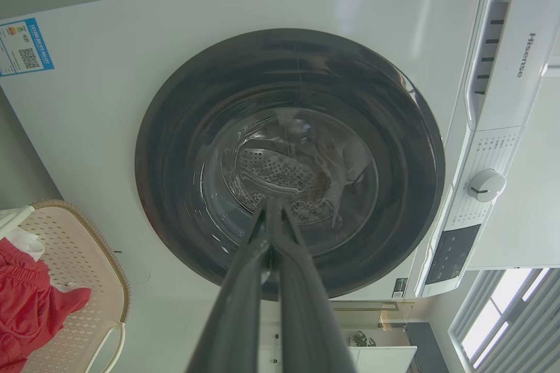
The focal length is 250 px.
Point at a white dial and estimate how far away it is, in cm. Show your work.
Pixel: (488, 182)
Endpoints: (478, 200), (495, 171)
Apparent span = √((495 − 478)² + (200 − 171)²) = 34 px
True span ≈ 5.5 cm
Distance from the camera = focal length × true span ÷ apparent span = 250 × 5.5 ÷ 34 = 40.4 cm
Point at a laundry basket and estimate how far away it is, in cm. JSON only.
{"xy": [78, 258], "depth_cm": 44.5}
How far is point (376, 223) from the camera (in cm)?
42.9
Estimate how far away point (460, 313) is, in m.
2.071
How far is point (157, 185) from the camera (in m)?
0.408
